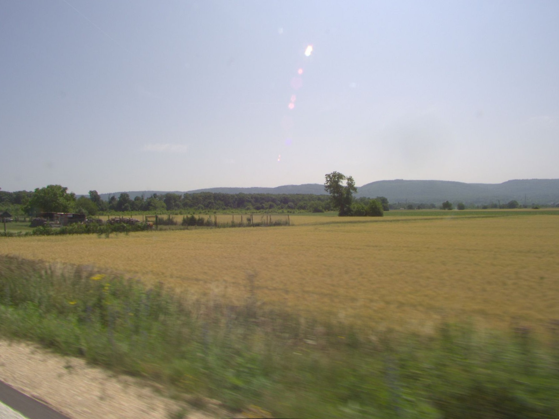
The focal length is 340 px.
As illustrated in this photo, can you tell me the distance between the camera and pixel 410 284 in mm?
9651

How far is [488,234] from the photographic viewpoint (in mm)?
28122

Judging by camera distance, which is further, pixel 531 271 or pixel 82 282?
pixel 531 271

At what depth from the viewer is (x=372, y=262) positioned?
13679 mm

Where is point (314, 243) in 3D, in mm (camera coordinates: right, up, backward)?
(2271, -2127, -22386)

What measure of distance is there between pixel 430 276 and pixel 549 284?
287 centimetres

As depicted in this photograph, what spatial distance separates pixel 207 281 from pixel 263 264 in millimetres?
3562

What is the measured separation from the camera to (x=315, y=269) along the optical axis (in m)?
11.5

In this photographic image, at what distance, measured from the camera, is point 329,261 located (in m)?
13.5

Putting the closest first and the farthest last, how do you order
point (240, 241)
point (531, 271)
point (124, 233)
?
point (531, 271), point (240, 241), point (124, 233)

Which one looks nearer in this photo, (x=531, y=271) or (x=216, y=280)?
(x=216, y=280)

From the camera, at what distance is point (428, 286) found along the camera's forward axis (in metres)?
9.37

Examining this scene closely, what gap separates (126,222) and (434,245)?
36226 mm

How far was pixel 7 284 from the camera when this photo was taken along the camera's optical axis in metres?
6.36

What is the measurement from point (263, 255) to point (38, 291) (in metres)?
9.75

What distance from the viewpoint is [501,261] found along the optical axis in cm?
1351

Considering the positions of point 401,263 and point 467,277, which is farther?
point 401,263

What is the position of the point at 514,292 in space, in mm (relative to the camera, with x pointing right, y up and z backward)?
(5657, -1923, -8580)

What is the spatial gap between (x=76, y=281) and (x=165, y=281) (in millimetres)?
2344

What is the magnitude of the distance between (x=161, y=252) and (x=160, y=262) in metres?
3.16

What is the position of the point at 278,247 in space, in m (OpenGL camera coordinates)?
(-0.04, -2.02, -19.24)

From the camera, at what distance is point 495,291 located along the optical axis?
8929mm

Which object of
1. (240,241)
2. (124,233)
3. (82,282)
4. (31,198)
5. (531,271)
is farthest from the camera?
(31,198)
